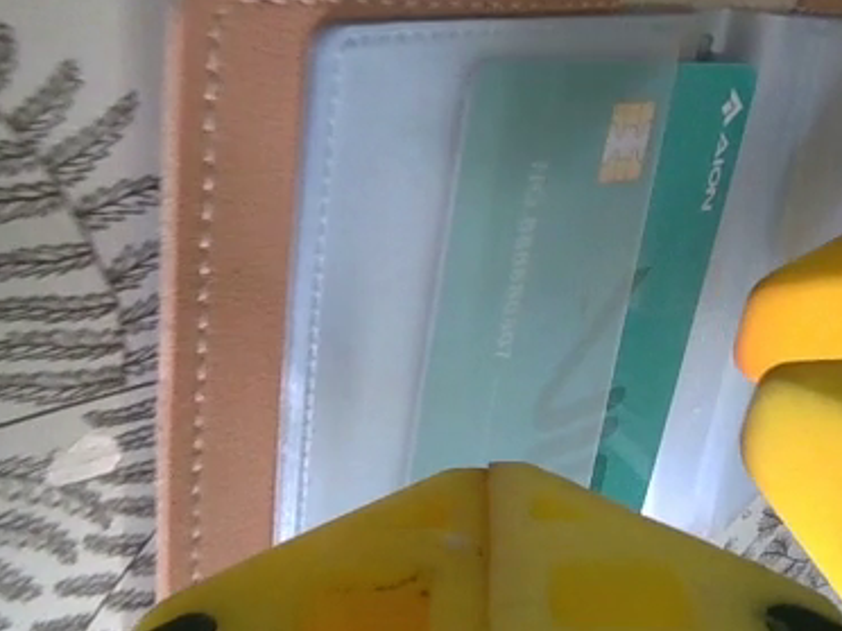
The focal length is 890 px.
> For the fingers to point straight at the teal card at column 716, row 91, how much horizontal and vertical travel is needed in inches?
right: 1.3 inches; up: 1.1 inches
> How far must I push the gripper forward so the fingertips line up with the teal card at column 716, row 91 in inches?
2.1 inches
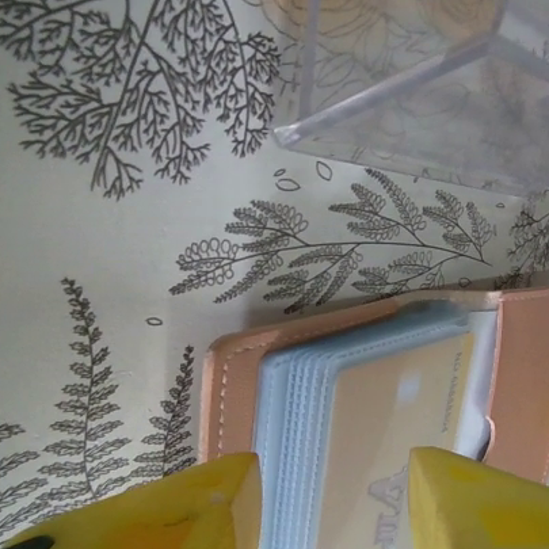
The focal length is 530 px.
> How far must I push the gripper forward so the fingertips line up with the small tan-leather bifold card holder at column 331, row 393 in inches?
1.0 inches
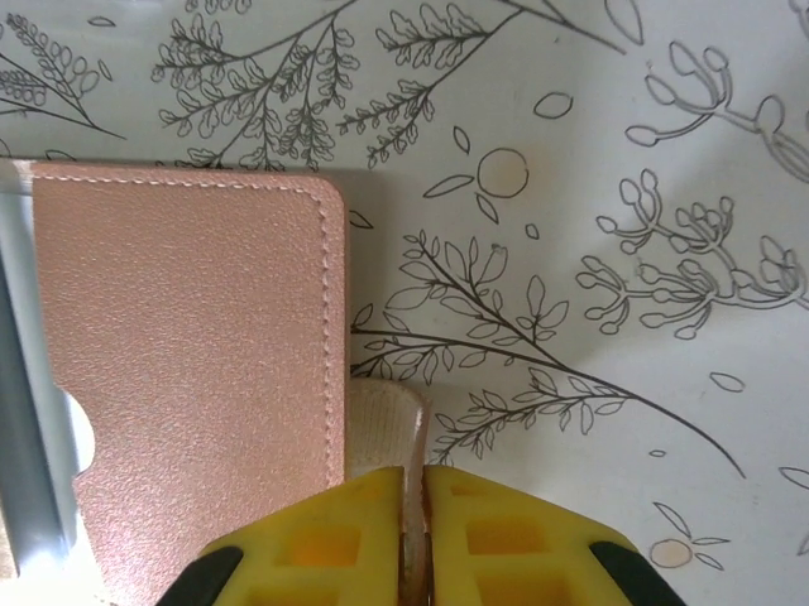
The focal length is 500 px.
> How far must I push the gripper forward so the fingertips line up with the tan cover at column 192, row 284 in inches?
0.4 inches
